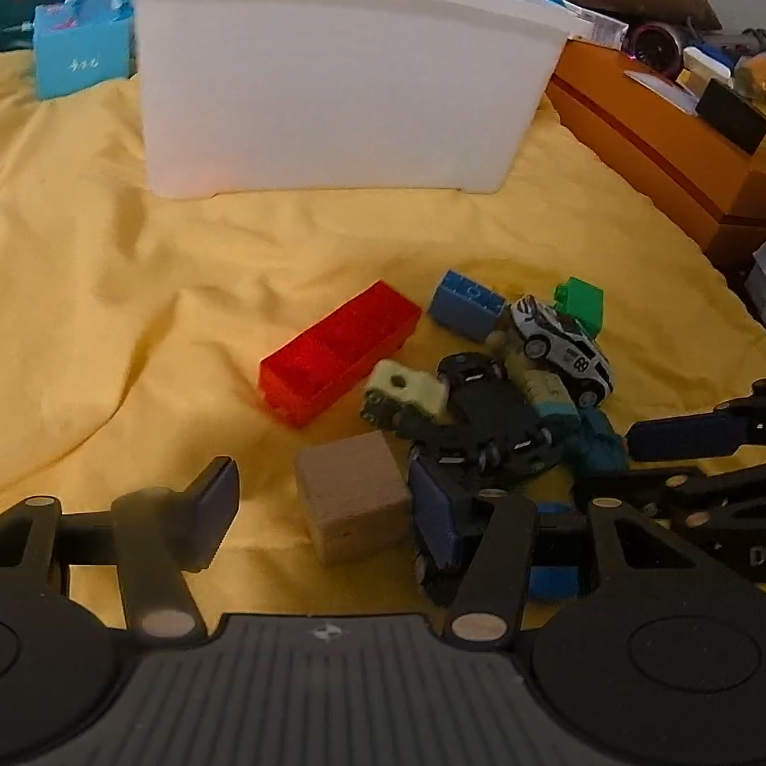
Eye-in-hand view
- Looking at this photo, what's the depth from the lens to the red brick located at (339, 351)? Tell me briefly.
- Somewhere near 7.7 inches.
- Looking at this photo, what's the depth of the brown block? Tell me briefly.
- Somewhere near 5.9 inches.
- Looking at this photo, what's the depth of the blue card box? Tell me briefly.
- Somewhere near 13.2 inches.
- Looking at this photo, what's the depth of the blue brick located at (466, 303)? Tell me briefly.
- Somewhere near 8.9 inches.
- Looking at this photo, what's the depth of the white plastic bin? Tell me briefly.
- Somewhere near 9.6 inches.
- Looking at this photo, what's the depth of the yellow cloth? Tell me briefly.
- Somewhere near 8.5 inches.
